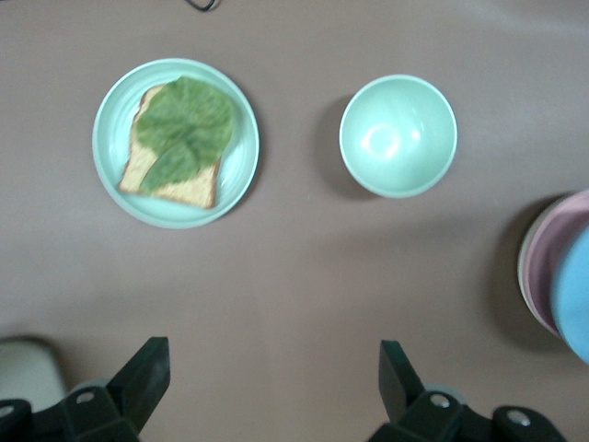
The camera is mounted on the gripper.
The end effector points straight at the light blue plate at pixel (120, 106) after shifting 8 in to the left and 7 in up.
